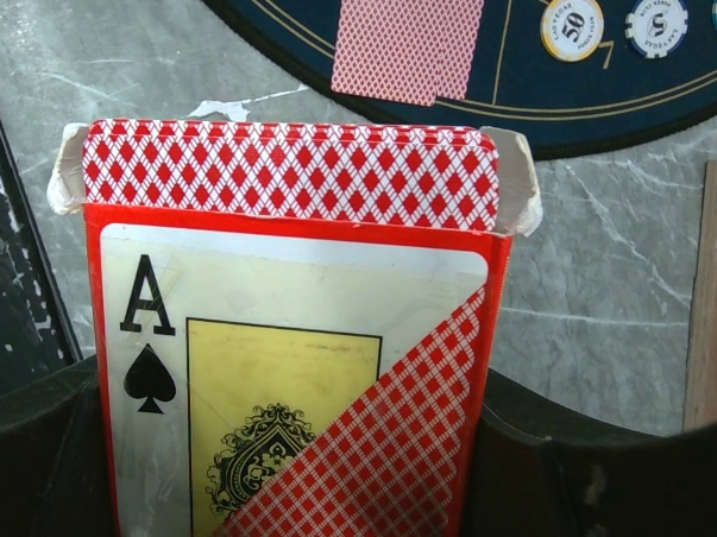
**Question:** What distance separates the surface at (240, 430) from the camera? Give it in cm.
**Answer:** 8.5 cm

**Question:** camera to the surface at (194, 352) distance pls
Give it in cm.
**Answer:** 8.2 cm

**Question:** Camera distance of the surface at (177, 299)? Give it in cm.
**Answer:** 8.0 cm

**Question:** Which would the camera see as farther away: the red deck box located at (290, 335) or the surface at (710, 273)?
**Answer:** The surface at (710, 273)

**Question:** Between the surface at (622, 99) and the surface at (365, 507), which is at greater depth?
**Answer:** The surface at (622, 99)

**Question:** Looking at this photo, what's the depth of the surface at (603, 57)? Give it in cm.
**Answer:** 33.0 cm

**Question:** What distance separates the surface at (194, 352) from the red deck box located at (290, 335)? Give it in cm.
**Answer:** 1.6 cm

